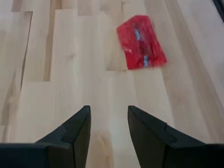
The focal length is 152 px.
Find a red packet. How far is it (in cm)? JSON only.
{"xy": [141, 42], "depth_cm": 25.7}
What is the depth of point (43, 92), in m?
0.228
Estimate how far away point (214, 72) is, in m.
0.241
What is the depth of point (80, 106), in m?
0.219
